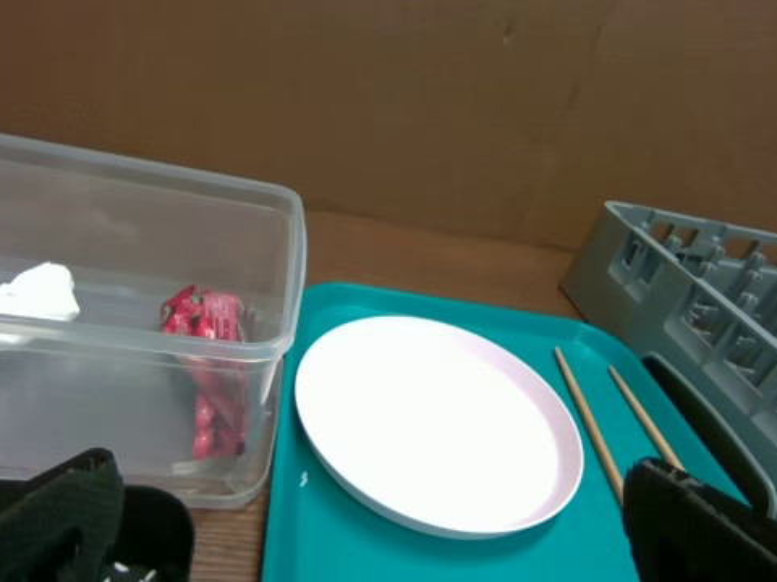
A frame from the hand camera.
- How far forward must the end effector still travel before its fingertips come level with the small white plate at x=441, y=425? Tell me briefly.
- Looks like 0.199 m.
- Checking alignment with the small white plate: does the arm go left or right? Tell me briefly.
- Right, as far as I can tell.
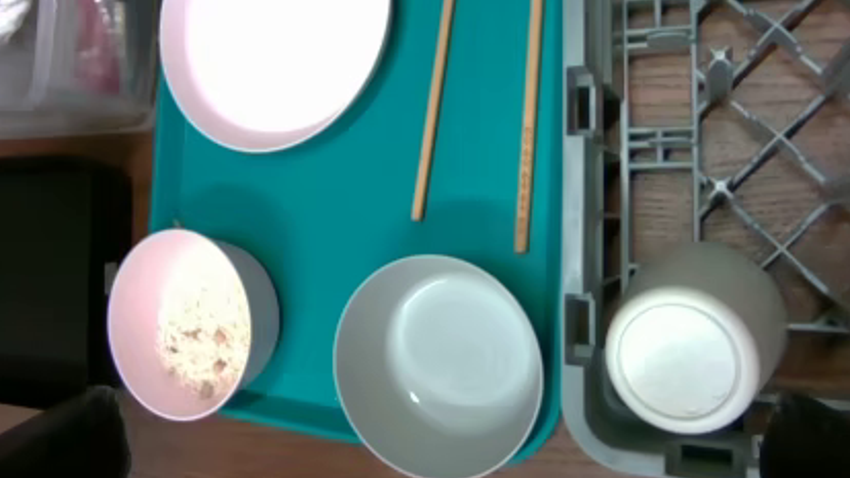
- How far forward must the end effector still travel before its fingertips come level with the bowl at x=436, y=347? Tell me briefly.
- Looks like 0.246 m.
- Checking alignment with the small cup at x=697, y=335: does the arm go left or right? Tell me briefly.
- Right, as far as I can tell.
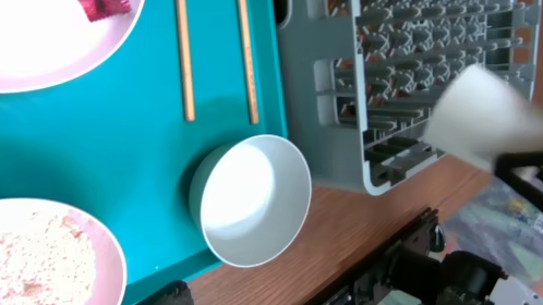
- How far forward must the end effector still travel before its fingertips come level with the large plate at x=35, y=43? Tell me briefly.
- Looks like 0.164 m.
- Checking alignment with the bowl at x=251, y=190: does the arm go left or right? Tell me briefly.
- Left, as far as I can tell.
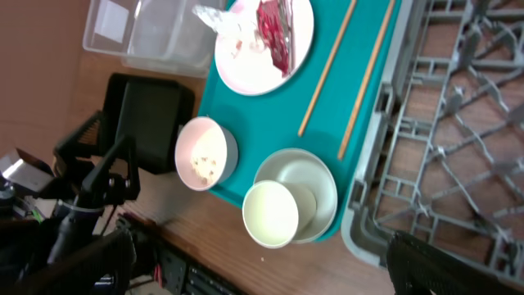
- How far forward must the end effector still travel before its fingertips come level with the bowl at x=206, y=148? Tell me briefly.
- Looks like 0.358 m.
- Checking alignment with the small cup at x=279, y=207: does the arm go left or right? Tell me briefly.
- Right, as far as I can tell.
